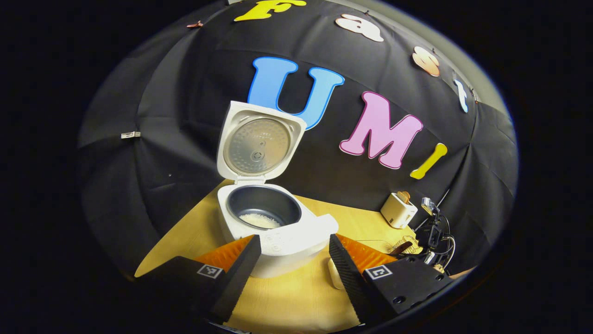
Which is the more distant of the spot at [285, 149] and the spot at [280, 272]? Of the spot at [285, 149] and the spot at [280, 272], the one sitting further away is the spot at [285, 149].
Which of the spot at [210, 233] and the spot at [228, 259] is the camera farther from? Measured from the camera, the farther of the spot at [210, 233] and the spot at [228, 259] is the spot at [210, 233].
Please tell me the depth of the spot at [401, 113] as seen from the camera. The depth of the spot at [401, 113] is 0.474 m.
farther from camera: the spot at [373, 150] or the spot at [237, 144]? When the spot at [373, 150] and the spot at [237, 144] are compared by camera distance, the farther is the spot at [373, 150].
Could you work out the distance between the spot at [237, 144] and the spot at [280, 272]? Measured in 3D, the distance from the spot at [237, 144] to the spot at [280, 272] is 0.377 m.
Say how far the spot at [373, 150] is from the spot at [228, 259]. Taking depth into account, the spot at [373, 150] and the spot at [228, 259] are 0.650 m apart.
